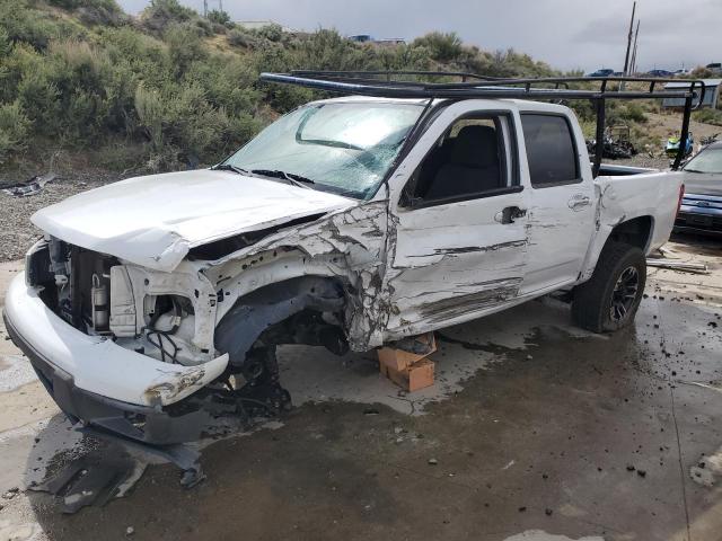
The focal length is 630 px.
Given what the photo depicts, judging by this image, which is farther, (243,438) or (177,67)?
(177,67)

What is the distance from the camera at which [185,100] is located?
11.8 m

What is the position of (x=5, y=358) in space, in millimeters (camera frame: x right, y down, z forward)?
(-2543, 633, 4469)

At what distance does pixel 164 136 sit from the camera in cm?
1128

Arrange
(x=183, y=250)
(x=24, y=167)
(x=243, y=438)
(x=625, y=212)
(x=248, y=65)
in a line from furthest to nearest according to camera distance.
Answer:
(x=248, y=65)
(x=24, y=167)
(x=625, y=212)
(x=243, y=438)
(x=183, y=250)

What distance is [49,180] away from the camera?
9406 mm

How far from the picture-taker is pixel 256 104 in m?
14.2

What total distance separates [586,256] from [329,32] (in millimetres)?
16513

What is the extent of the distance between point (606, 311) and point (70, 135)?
920cm

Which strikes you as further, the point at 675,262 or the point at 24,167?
the point at 24,167

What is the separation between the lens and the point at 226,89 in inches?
520

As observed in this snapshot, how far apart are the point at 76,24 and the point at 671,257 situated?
16.4 meters

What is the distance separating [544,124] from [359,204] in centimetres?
198

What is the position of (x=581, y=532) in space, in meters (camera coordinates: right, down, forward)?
(1.05, 1.25, 2.98)

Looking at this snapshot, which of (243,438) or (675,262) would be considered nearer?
(243,438)

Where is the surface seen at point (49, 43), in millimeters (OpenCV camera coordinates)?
(-6502, -4739, 13039)

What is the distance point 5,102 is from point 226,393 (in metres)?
9.84

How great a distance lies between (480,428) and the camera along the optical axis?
3.87m

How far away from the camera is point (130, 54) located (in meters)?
14.3

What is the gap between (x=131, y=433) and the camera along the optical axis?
2.86 metres

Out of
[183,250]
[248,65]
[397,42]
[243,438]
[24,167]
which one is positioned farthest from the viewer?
[397,42]

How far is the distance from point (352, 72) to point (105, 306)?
3.09 meters

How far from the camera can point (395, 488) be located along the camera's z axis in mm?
3252
